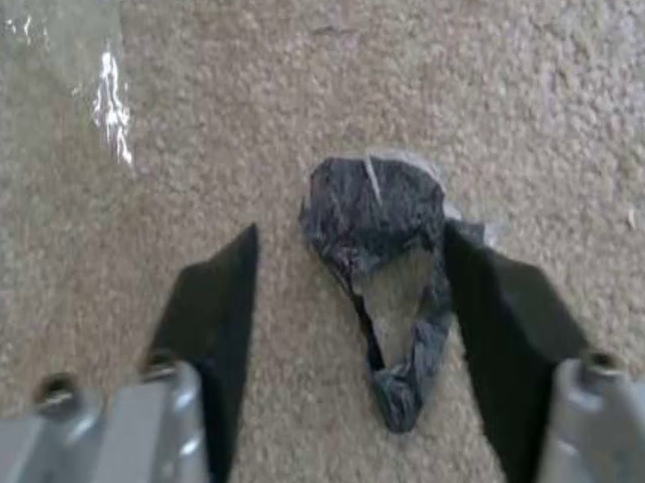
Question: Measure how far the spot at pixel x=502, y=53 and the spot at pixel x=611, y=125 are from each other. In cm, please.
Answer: 3.9

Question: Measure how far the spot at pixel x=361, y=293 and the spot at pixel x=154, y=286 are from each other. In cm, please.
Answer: 6.4

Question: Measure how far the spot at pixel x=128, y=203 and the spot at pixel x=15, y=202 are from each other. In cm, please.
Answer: 3.8

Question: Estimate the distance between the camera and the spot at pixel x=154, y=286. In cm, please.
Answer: 15.2

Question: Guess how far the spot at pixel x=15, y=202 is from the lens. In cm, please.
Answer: 16.0

